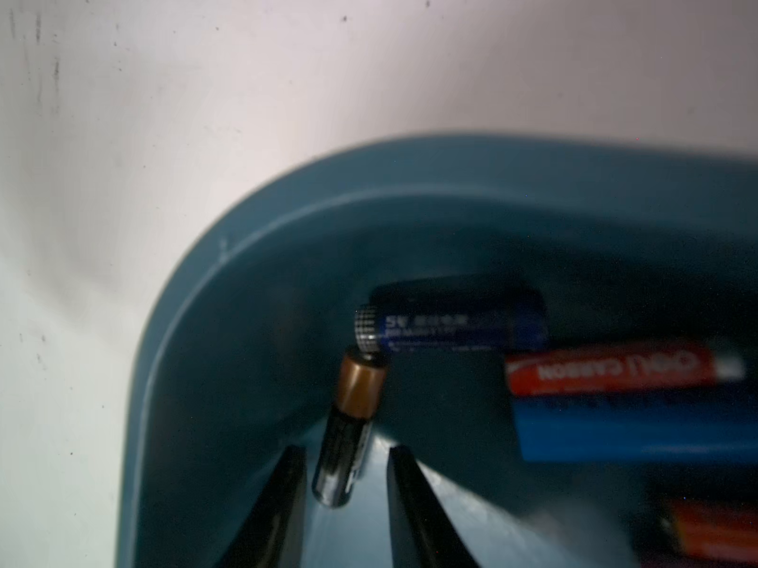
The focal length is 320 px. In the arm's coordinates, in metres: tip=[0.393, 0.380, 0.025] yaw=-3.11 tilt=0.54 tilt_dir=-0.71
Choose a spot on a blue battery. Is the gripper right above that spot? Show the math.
Blue battery: at (503, 322)
Where the gripper would land: (344, 458)
Error right in the picture: about 0.041 m
Error up in the picture: about 0.045 m
Picture right, in the arm's axes = (cos(yaw), sin(yaw)) = (cos(-3.11), sin(-3.11)) = (-1.000, -0.032)
Picture up, in the arm's axes = (-sin(yaw), cos(yaw)) = (0.032, -1.000)
Move = error right * picture right + error up * picture up = 0.041 * (-1.000, -0.032) + 0.045 * (0.032, -1.000) = (-0.040, -0.046) m
Target = tip + move = (0.393, 0.380) + (-0.040, -0.046) = (0.353, 0.334) m
Distance to move = sqrt((-0.040)^2 + (-0.046)^2) = 0.061 m
Lined up (within 0.02 m)? 0.061 >= 0.02, so no
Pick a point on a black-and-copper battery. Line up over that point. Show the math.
Black-and-copper battery: at (364, 368)
Where the gripper would land: (344, 458)
Error right in the picture: about 0.006 m
Error up in the picture: about 0.029 m
Picture right, in the arm's axes = (cos(yaw), sin(yaw)) = (cos(-3.11), sin(-3.11)) = (-1.000, -0.032)
Picture up, in the arm's axes = (-sin(yaw), cos(yaw)) = (0.032, -1.000)
Move = error right * picture right + error up * picture up = 0.006 * (-1.000, -0.032) + 0.029 * (0.032, -1.000) = (-0.005, -0.029) m
Target = tip + move = (0.393, 0.380) + (-0.005, -0.029) = (0.388, 0.351) m
Distance to move = sqrt((-0.005)^2 + (-0.029)^2) = 0.029 m
Lined up before the move (within 0.02 m)? 0.029 >= 0.02, so no
